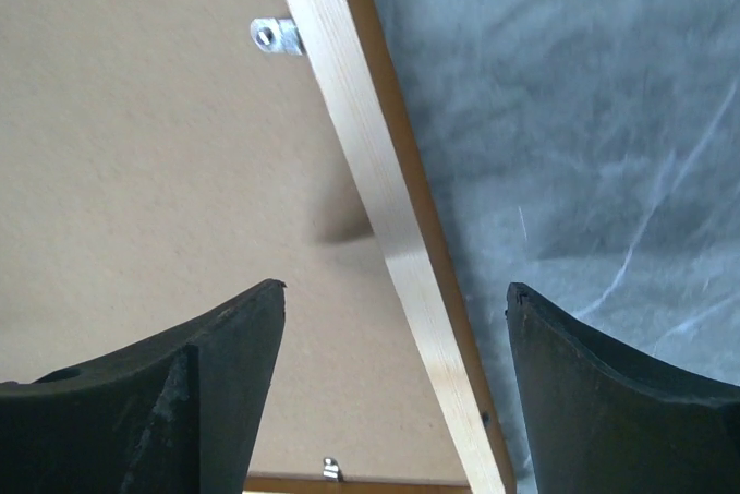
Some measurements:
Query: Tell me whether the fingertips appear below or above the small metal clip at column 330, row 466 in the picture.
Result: The fingertips appear above the small metal clip at column 330, row 466 in the picture.
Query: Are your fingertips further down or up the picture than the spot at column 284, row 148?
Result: In the picture, the fingertips appear further down.
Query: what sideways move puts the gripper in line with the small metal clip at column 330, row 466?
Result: Best guess: 3.6cm left.
